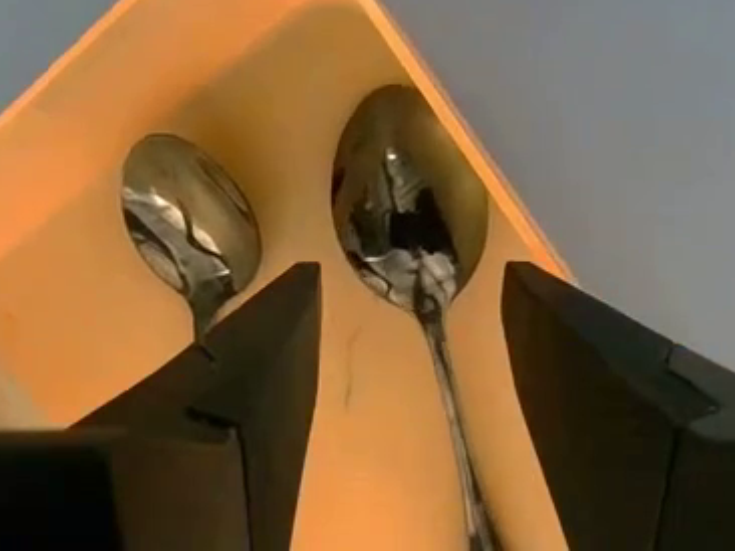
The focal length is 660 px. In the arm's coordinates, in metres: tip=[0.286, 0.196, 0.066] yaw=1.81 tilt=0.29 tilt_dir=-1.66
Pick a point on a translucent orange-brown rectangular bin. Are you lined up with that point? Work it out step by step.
Translucent orange-brown rectangular bin: pixel (29, 230)
Going straight down, the gripper lands at: (462, 225)
Error right in the picture ≈ -0.131 m
Error up in the picture ≈ -0.017 m
Picture right, in the arm's axes = (cos(yaw), sin(yaw)) = (cos(1.81), sin(1.81)) = (-0.237, 0.972)
Picture up, in the arm's axes = (-sin(yaw), cos(yaw)) = (-0.972, -0.237)
Move = error right · picture right + error up · picture up = -0.131 · (-0.237, 0.972) + (-0.017) · (-0.972, -0.237) = (0.048, -0.123) m
Goal = tip + move = (0.286, 0.196) + (0.048, -0.123) = (0.334, 0.073) m
Distance to move = √(0.048² + (-0.123)²) = 0.132 m
Lined up (within 0.02 m)? 0.132 ≥ 0.02, so no
